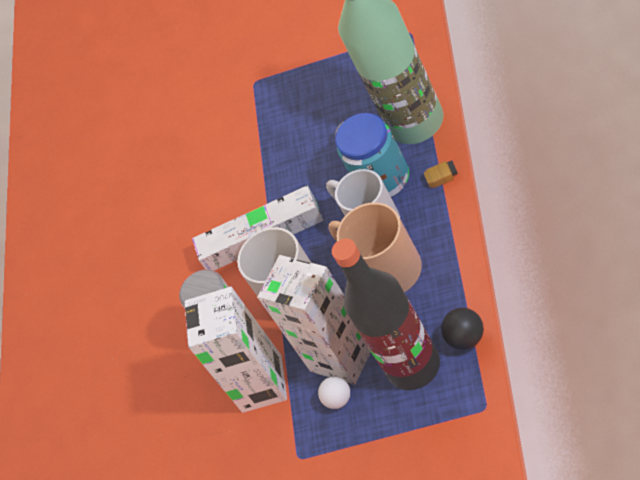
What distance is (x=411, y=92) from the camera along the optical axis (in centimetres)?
226.6

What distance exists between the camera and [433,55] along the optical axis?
2.434 metres

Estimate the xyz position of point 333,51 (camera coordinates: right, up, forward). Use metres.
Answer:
(0.021, 0.296, 2.506)

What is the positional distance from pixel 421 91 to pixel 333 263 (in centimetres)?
27.6

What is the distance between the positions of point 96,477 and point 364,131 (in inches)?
24.11

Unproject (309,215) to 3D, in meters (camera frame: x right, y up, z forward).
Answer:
(-0.015, 0.036, 2.314)

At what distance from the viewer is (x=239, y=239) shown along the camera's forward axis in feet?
7.601

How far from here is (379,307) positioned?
77.74 inches

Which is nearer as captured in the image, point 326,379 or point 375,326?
point 375,326

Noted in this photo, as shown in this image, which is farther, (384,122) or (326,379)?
(384,122)

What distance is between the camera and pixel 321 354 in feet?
6.952

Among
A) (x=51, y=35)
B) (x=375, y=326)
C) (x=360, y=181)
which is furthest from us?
(x=51, y=35)

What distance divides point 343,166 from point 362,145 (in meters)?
0.146

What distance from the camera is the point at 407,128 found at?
2324mm

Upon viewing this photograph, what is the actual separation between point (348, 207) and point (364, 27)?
10.71 inches

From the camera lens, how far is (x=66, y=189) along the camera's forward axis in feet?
8.321

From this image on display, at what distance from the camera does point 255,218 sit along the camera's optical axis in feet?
7.638
